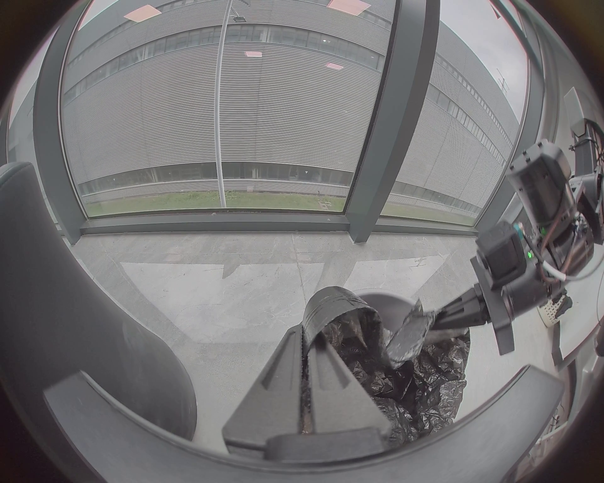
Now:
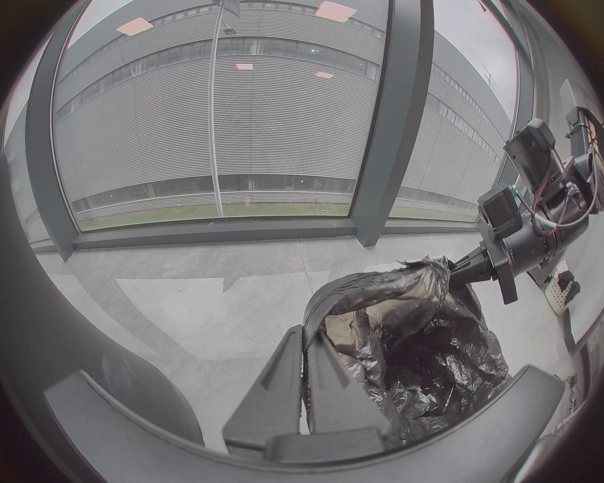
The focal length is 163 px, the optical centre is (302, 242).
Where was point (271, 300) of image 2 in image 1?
[263, 286]
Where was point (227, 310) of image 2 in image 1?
[225, 292]
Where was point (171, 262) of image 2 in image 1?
[175, 248]
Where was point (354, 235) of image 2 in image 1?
[346, 231]
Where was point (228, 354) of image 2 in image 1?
[223, 330]
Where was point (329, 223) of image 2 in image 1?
[323, 218]
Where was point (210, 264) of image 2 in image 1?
[211, 251]
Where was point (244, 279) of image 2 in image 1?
[241, 265]
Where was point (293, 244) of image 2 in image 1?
[288, 236]
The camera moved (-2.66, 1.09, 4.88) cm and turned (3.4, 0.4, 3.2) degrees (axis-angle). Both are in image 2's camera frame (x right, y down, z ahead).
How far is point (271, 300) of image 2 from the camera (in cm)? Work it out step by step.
In image 1: (263, 286)
Lens distortion: small
With the camera's turn undone = (263, 286) rotated by (-3.4, -0.4, -3.2) degrees = (264, 299)
Shift in x = 264 − 271 = -7 px, too small to triangulate
Depth ≈ 41.4 cm
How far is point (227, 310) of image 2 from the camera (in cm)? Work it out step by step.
In image 1: (225, 292)
Lens distortion: too large to triangulate
Depth ≈ 37.1 cm
